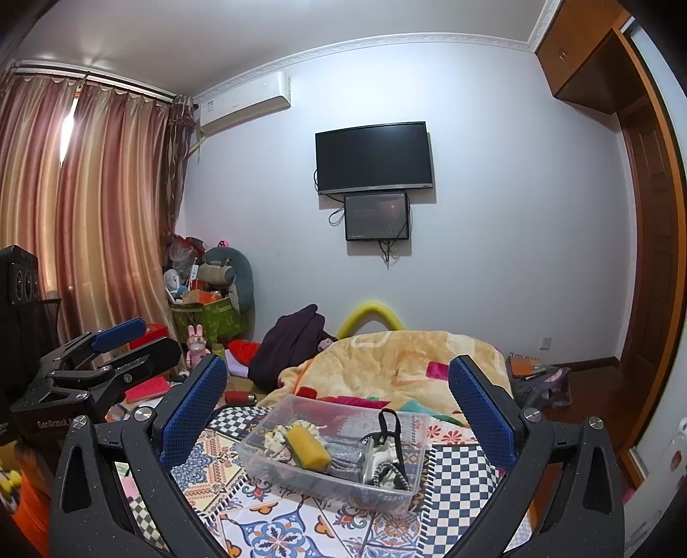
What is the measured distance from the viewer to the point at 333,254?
69.87 inches

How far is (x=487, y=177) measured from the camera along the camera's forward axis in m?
1.377

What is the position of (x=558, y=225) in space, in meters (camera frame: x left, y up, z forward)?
(-1.478, 0.390, 1.265)

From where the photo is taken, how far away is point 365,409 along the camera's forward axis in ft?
1.330

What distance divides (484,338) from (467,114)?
150.2 cm

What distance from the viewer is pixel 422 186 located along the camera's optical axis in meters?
1.458

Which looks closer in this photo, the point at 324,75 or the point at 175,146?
the point at 324,75

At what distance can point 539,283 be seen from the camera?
4.531ft

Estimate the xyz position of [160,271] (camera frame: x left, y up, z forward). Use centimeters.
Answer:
(134.4, 9.9, 171.5)

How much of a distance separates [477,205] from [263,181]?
150.2 cm

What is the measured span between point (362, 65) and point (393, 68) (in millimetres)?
233

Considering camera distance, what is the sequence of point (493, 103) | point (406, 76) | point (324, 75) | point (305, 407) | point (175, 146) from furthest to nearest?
point (175, 146) > point (324, 75) > point (406, 76) > point (493, 103) > point (305, 407)

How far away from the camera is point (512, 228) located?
1.384 m

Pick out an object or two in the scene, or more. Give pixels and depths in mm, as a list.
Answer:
- sponge [307, 444]: 305 mm

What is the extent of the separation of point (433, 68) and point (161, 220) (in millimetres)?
2424

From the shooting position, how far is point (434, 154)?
145.1 centimetres

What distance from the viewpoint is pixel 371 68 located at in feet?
4.677

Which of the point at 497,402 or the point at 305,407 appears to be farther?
the point at 305,407
